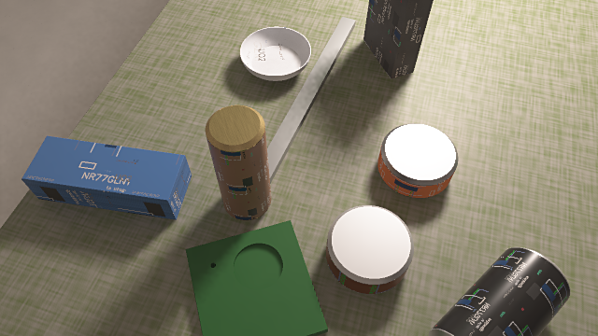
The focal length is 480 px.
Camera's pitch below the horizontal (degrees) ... 56
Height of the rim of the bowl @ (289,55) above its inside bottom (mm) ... 21
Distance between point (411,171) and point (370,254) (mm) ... 109
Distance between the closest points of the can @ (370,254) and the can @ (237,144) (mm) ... 74
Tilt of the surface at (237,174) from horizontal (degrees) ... 90
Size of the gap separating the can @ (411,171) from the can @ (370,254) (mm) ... 41
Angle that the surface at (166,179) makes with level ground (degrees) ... 0
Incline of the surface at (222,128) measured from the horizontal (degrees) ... 0
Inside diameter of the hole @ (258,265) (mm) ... 50
